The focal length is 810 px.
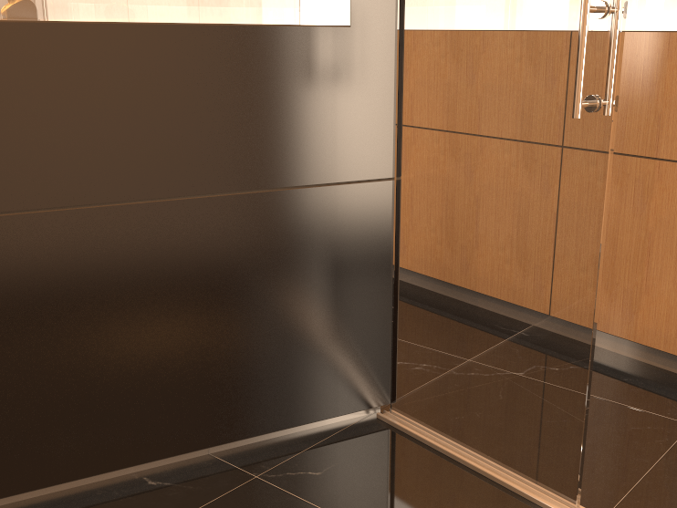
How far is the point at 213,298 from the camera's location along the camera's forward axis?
8.75 ft

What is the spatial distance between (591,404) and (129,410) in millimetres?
1799

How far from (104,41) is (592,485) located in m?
2.05

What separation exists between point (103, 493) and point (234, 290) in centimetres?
77

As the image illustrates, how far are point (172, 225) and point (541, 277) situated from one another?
115cm

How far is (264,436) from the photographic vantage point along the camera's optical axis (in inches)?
116

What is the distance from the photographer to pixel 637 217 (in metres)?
3.48

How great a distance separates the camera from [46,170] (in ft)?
7.68

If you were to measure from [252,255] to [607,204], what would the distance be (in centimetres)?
115

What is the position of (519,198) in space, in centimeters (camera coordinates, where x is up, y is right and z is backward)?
(17, 55, -244)

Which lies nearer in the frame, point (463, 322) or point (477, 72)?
point (477, 72)

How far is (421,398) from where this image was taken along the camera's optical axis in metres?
2.95

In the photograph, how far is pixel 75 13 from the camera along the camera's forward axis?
229cm

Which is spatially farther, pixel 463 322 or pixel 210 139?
pixel 463 322

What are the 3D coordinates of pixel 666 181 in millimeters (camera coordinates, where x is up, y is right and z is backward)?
(306, 1376, -3348)

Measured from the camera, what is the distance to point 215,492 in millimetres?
2618

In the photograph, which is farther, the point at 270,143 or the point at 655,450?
the point at 655,450

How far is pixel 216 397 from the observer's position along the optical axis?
2759 millimetres

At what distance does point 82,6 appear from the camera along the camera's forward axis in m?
2.29

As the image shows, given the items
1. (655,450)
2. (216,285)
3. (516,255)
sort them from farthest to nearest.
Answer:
(655,450) → (216,285) → (516,255)

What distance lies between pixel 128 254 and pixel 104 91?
490 mm

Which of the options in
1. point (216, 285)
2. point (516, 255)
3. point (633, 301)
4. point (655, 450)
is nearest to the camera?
point (516, 255)

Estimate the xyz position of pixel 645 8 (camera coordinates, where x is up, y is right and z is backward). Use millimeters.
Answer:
(1011, 1265, -3311)
